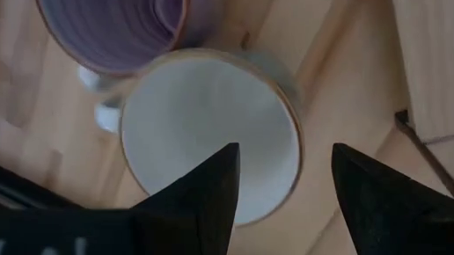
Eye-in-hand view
From the wrist cam's point of view, where is the white mug @ x=211, y=98 relative to the gripper's aim, horizontally and vertically (millimeters)? Spell it out. left: thirty-five millimetres / up: sixteen millimetres
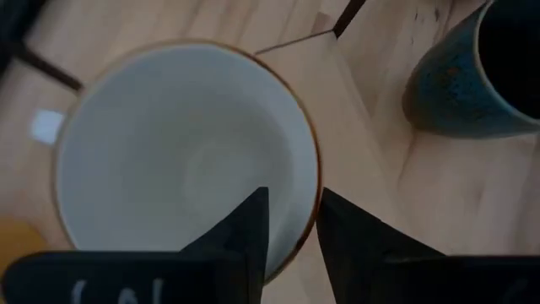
From the wrist cam's point of view, where is the blue mug @ x=471, y=97 relative to the gripper's aim, horizontally and vertically (millimeters)? Spell it out. right: one hundred twenty-three millimetres / up: thirty millimetres
